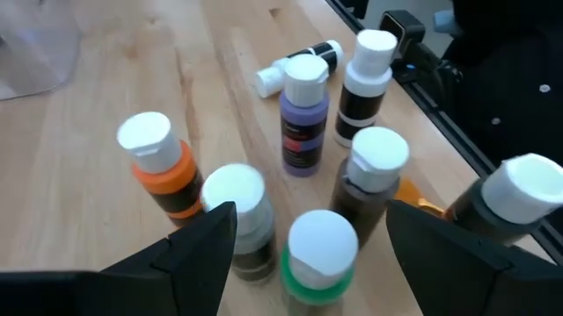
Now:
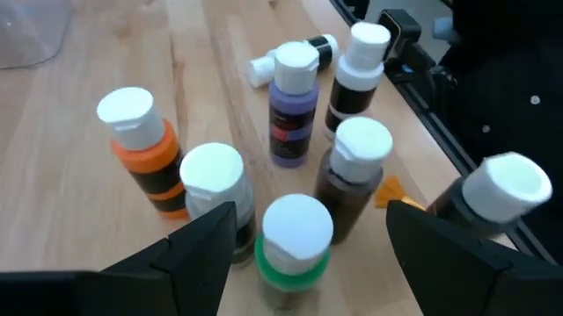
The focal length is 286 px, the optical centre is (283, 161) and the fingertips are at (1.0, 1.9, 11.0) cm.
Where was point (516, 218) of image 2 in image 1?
[540, 218]
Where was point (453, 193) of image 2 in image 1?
[473, 196]
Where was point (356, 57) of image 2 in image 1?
[364, 64]
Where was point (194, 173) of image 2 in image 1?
[217, 195]
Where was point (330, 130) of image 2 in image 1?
[341, 136]
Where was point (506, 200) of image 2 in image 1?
[528, 202]
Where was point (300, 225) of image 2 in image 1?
[325, 242]
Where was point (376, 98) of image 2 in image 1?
[385, 102]
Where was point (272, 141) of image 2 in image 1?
[284, 152]
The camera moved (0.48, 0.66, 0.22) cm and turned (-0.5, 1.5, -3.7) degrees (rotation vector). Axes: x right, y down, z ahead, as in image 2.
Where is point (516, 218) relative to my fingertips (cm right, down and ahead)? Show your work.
In image 1: (540, 218)
Lens distortion: small, but there's too little parallax to triangulate reliably
Depth by eye ≈ 13.3 cm
Right of the camera ≈ 11.0 cm
Down from the camera ≈ 2.7 cm
From the fingertips = (right, down, depth) - fingertips = (11.0, 2.7, 13.3) - (1.0, 1.9, 11.0) = (10.0, 0.8, 2.3) cm
Is that point where the fingertips would close? no
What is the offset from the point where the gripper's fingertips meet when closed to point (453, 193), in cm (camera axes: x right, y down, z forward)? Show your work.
In image 1: (473, 196)
Lens distortion: small
Without the rotation = (473, 196) rotated by (0.5, -1.5, 3.7) degrees = (460, 205)
Parallax in y = 205 - 193 = 12 px
Pixels from centre = 205 - 161 = 44 px
Depth = (focal length × move down - pixels from centre × move ahead) / parallax = (286 × 0.66 - 44 × 0.22) / 12 = (188.76 - 9.68) / 12 = 179.08 / 12 = 14.9 cm
Right of the camera = (x - centre x) × depth / focal length = (453 - 283) × 14.9 / 286 = 8.9 cm
Down from the camera = (y - centre y) × depth / focal length = (193 - 161) × 14.9 / 286 = 1.7 cm
From the fingertips = (right, down, depth) - fingertips = (8.9, 1.7, 14.9) - (1.0, 1.9, 11.0) = (7.9, -0.2, 3.9) cm
Is that point where the fingertips would close? no
